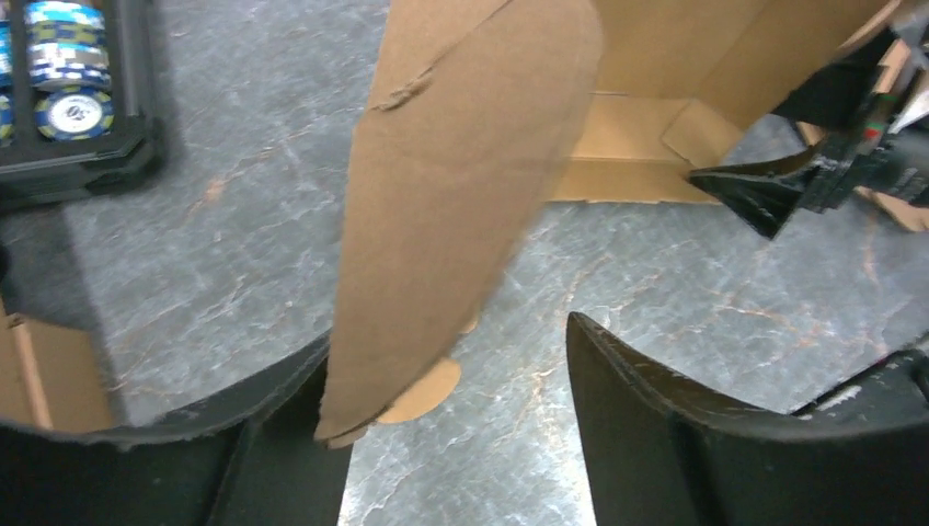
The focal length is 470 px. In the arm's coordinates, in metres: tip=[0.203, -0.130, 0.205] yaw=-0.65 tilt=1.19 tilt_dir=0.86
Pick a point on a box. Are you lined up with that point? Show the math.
Box: at (53, 395)
Where the gripper would land if it went straight down: (427, 372)
Error right in the picture ≈ -0.206 m
Error up in the picture ≈ -0.017 m
Picture right, in the arm's axes = (cos(yaw), sin(yaw)) = (cos(-0.65), sin(-0.65)) = (0.796, -0.605)
Picture up, in the arm's axes = (-sin(yaw), cos(yaw)) = (0.605, 0.796)
Move = error right * picture right + error up * picture up = -0.206 * (0.796, -0.605) + (-0.017) * (0.605, 0.796) = (-0.174, 0.111) m
Target = tip + move = (0.203, -0.130) + (-0.174, 0.111) = (0.029, -0.019) m
Length of the move = sqrt((-0.174)^2 + 0.111^2) = 0.206 m
Lined up (within 0.02 m)? 0.206 >= 0.02, so no
